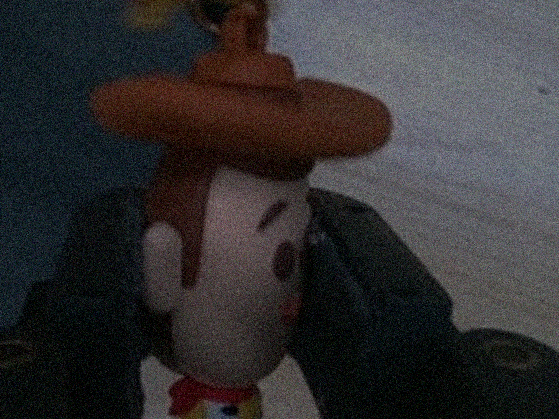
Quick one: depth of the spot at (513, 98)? 24.1 cm
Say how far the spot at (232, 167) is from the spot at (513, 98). 17.2 cm
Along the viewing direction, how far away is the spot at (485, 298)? 23.7 cm
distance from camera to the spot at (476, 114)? 23.9 cm
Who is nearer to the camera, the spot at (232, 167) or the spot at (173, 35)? the spot at (232, 167)
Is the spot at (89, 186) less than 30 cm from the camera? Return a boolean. true
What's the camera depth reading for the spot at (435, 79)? 23.8 cm
